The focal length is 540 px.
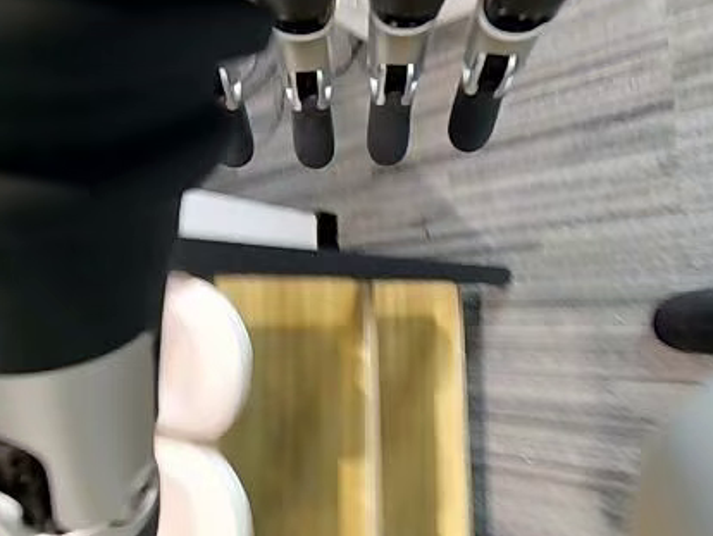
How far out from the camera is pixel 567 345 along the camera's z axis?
2.088 ft

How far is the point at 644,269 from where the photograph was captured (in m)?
0.60

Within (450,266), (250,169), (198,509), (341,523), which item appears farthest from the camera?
(250,169)

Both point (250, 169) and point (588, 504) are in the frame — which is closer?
point (588, 504)

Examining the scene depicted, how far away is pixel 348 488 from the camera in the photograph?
45.2 centimetres

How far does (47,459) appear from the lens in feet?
0.17

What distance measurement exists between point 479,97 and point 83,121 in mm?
139

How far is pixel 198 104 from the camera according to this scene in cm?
5.5

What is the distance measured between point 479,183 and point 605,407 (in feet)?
0.95

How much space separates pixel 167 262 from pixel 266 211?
0.69 metres

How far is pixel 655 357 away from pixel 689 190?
0.556 ft

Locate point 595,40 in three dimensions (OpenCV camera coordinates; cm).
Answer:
(25.7, -24.9, 63.1)

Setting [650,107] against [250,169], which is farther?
[250,169]

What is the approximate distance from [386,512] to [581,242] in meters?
0.37

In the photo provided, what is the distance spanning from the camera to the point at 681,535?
0.521 ft

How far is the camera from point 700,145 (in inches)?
22.77

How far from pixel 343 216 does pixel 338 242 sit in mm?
39

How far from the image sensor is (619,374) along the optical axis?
610 mm

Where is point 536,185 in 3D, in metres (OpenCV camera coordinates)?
(0.206, -0.096, 0.660)

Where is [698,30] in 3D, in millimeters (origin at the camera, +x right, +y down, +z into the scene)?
(334, -235, 582)

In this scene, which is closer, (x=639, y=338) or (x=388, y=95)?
(x=388, y=95)

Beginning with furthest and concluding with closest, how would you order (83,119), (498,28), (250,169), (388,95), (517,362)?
(250,169) > (517,362) > (388,95) > (498,28) > (83,119)

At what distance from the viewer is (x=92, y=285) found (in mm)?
49
